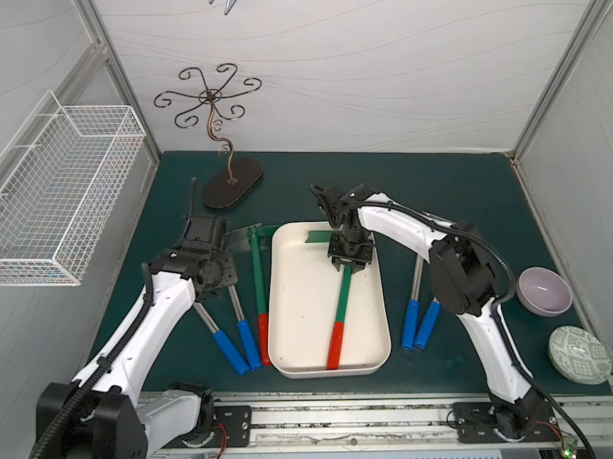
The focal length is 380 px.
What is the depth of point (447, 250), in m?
0.577
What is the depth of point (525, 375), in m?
0.646
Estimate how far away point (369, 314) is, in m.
0.899
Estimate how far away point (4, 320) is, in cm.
67.6
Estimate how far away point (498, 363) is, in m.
0.634
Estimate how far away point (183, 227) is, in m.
0.663
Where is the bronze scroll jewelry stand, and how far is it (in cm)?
(227, 184), 114.1 cm
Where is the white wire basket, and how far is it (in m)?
(39, 214), 0.699 m
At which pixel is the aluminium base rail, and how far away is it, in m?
(287, 422), 0.764 m
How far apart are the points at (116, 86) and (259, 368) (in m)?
0.817
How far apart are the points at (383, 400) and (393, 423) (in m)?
0.045
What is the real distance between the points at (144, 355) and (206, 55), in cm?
77.7
